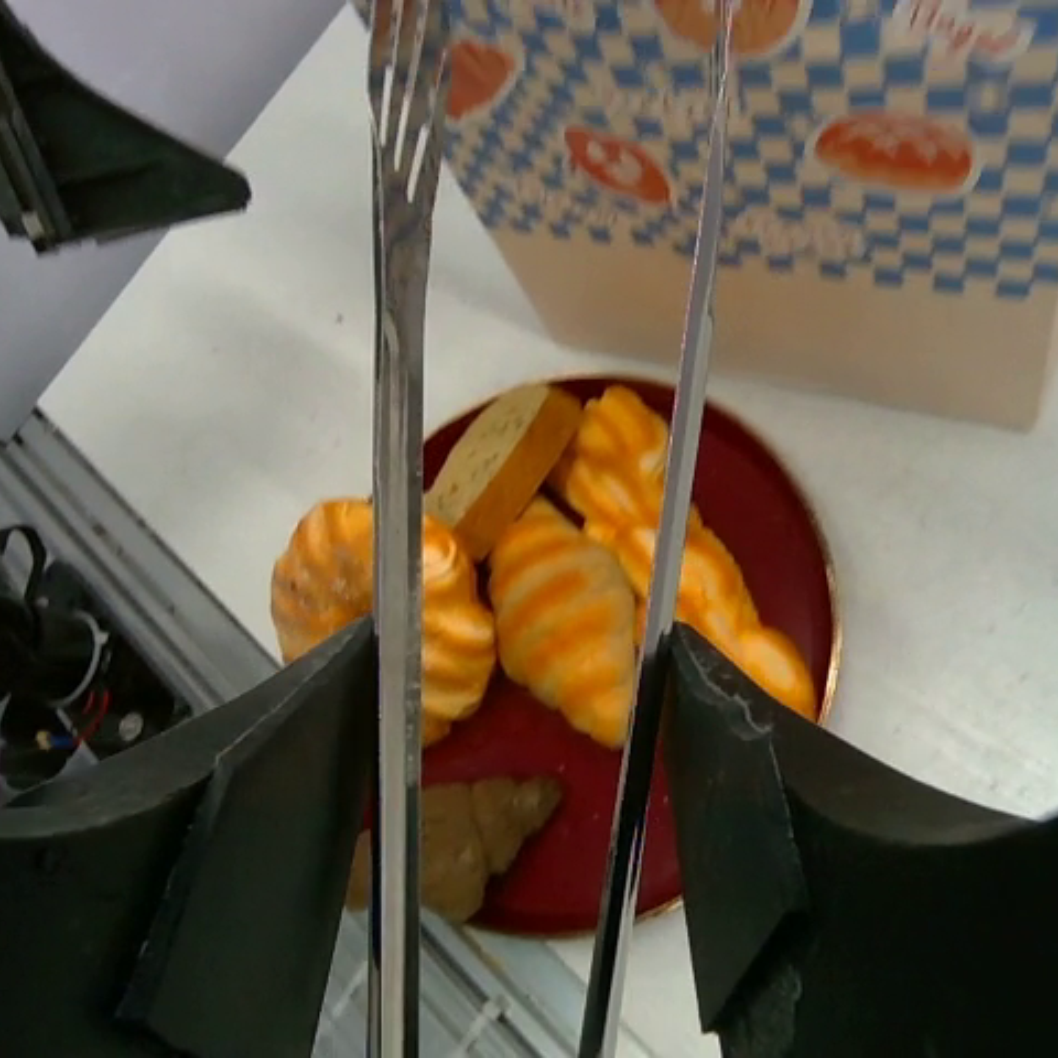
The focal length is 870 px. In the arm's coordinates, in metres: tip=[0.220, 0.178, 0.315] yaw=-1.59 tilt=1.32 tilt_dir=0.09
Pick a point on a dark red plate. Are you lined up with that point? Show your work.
Dark red plate: at (750, 501)
Spot straight below the gripper: (793, 816)
Error right in the image: about -0.005 m
Error up in the image: about 0.160 m
Image right, in the arm's axes = (cos(yaw), sin(yaw)) = (cos(-1.59), sin(-1.59)) = (-0.019, -1.000)
Image up, in the arm's axes = (-sin(yaw), cos(yaw)) = (1.000, -0.019)
Move = error right * image right + error up * image up = -0.005 * (-0.019, -1.000) + 0.160 * (1.000, -0.019) = (0.160, 0.002) m
New position = tip + move = (0.220, 0.178) + (0.160, 0.002) = (0.380, 0.180) m
Distance to move = sqrt(0.160^2 + 0.002^2) = 0.160 m
Lined up (within 0.02 m)? 0.160 >= 0.02, so no
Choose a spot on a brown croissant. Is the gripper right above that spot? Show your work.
Brown croissant: at (560, 594)
Spot straight below the gripper: (793, 816)
Error right in the image: about -0.090 m
Error up in the image: about 0.100 m
Image right, in the arm's axes = (cos(yaw), sin(yaw)) = (cos(-1.59), sin(-1.59)) = (-0.019, -1.000)
Image up, in the arm's axes = (-sin(yaw), cos(yaw)) = (1.000, -0.019)
Move = error right * image right + error up * image up = -0.090 * (-0.019, -1.000) + 0.100 * (1.000, -0.019) = (0.102, 0.088) m
New position = tip + move = (0.220, 0.178) + (0.102, 0.088) = (0.322, 0.266) m
Distance to move = sqrt(0.102^2 + 0.088^2) = 0.135 m
Lined up (within 0.02 m)? 0.135 >= 0.02, so no
